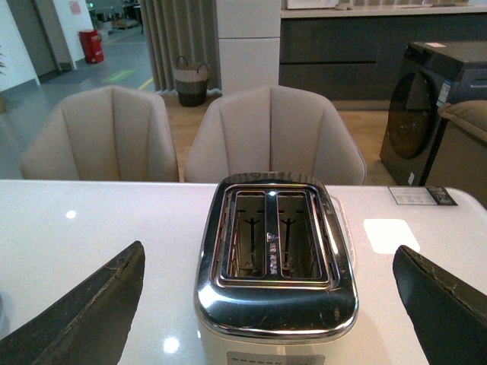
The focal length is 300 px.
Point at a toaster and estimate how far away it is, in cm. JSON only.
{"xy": [274, 305], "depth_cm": 25.9}
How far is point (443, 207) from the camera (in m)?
0.69
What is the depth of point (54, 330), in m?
0.06
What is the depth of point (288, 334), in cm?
24.2
